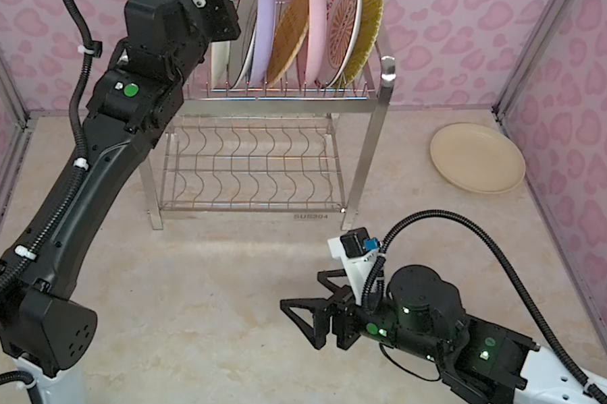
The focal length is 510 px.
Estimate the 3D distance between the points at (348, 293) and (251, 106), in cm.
29.6
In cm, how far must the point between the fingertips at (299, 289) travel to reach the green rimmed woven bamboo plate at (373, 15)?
41.1
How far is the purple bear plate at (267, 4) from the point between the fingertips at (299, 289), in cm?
40.9
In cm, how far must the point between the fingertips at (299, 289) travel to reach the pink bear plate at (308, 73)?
31.7
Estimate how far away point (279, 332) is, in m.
0.89
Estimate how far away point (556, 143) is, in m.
1.08
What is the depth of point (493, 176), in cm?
108.4
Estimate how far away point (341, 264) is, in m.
0.66
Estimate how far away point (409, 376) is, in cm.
64.1
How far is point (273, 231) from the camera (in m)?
1.02
